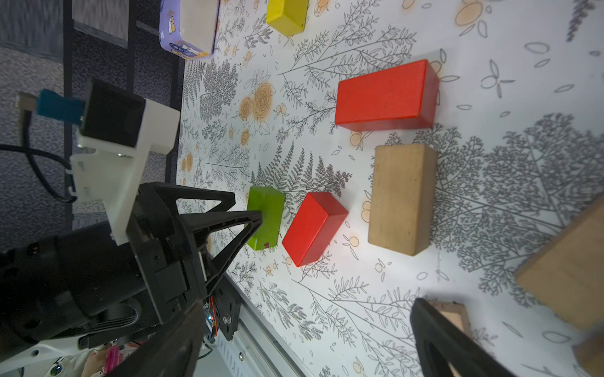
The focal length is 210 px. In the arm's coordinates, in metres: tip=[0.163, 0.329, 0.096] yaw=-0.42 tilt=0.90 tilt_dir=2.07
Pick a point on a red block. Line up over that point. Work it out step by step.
Red block: pixel (384, 100)
Spot straight below the gripper: (388, 267)
Offset right in the image: about 0.012 m
Offset up in the image: about 0.104 m
Image right, in the arm's axes = (cos(yaw), sin(yaw)) = (cos(-0.42), sin(-0.42)) = (0.913, -0.408)
Image up, in the arm's axes = (-sin(yaw), cos(yaw)) = (0.408, 0.913)
Move = offset right * image right + offset up * image up = 0.012 * (0.913, -0.408) + 0.104 * (0.408, 0.913) = (0.053, 0.090) m
Target = tip + move = (0.163, 0.329) + (0.053, 0.090) = (0.216, 0.419) m
Distance to move = sqrt(0.053^2 + 0.090^2) = 0.104 m
Lined up before moving (within 0.02 m)? 0.104 >= 0.02, so no
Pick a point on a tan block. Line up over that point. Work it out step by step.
Tan block: pixel (405, 164)
Spot straight below the gripper: (388, 267)
Offset right in the image: about 0.023 m
Offset up in the image: about 0.066 m
Image right, in the arm's axes = (cos(yaw), sin(yaw)) = (cos(-0.42), sin(-0.42)) = (0.913, -0.408)
Image up, in the arm's axes = (-sin(yaw), cos(yaw)) = (0.408, 0.913)
Move = offset right * image right + offset up * image up = 0.023 * (0.913, -0.408) + 0.066 * (0.408, 0.913) = (0.048, 0.051) m
Target = tip + move = (0.163, 0.329) + (0.048, 0.051) = (0.211, 0.380) m
Distance to move = sqrt(0.048^2 + 0.051^2) = 0.070 m
Lined up before moving (within 0.02 m)? 0.070 >= 0.02, so no
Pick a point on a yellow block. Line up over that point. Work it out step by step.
Yellow block: pixel (286, 12)
Spot straight below the gripper: (388, 267)
Offset right in the image: about -0.088 m
Offset up in the image: about 0.216 m
Image right, in the arm's axes = (cos(yaw), sin(yaw)) = (cos(-0.42), sin(-0.42)) = (0.913, -0.408)
Image up, in the arm's axes = (-sin(yaw), cos(yaw)) = (0.408, 0.913)
Move = offset right * image right + offset up * image up = -0.088 * (0.913, -0.408) + 0.216 * (0.408, 0.913) = (0.008, 0.233) m
Target = tip + move = (0.163, 0.329) + (0.008, 0.233) = (0.171, 0.562) m
Distance to move = sqrt(0.008^2 + 0.233^2) = 0.233 m
Lined up before moving (within 0.02 m)? 0.233 >= 0.02, so no
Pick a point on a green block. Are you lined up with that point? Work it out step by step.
Green block: pixel (267, 199)
Spot straight below the gripper: (388, 267)
Offset right in the image: about -0.115 m
Offset up in the image: about 0.045 m
Image right, in the arm's axes = (cos(yaw), sin(yaw)) = (cos(-0.42), sin(-0.42)) = (0.913, -0.408)
Image up, in the arm's axes = (-sin(yaw), cos(yaw)) = (0.408, 0.913)
Move = offset right * image right + offset up * image up = -0.115 * (0.913, -0.408) + 0.045 * (0.408, 0.913) = (-0.087, 0.088) m
Target = tip + move = (0.163, 0.329) + (-0.087, 0.088) = (0.076, 0.417) m
Distance to move = sqrt((-0.087)^2 + 0.088^2) = 0.124 m
Lined up (within 0.02 m)? 0.124 >= 0.02, so no
